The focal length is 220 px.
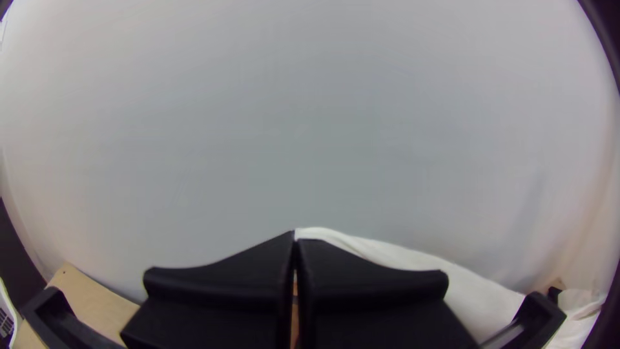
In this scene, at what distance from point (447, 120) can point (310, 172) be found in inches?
4.89

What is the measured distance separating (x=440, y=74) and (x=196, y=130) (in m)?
0.196

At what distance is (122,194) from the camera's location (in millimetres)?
184

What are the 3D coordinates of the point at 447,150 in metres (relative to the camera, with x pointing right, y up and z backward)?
(0.133, 0.024, -0.159)

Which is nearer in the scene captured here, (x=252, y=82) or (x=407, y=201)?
(x=252, y=82)

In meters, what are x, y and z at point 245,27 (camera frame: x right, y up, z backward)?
(-0.034, 0.103, -0.124)

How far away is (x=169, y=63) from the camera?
0.438ft

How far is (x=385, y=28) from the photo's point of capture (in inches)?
4.74

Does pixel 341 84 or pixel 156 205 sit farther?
pixel 156 205

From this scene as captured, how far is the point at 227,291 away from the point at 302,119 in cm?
13.3

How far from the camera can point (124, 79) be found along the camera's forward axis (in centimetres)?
13.6

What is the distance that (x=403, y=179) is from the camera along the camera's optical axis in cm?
17.2

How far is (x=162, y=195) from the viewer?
0.602ft

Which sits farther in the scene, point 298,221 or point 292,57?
point 298,221

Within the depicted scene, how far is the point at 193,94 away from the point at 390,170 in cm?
16.5

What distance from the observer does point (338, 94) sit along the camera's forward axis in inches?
5.67

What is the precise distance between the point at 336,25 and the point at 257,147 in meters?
0.106

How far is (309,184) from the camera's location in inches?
6.95

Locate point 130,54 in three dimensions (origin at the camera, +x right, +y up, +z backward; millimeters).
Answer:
(-136, 103, -126)

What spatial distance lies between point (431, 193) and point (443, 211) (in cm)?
3.0

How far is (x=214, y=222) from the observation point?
0.635 feet
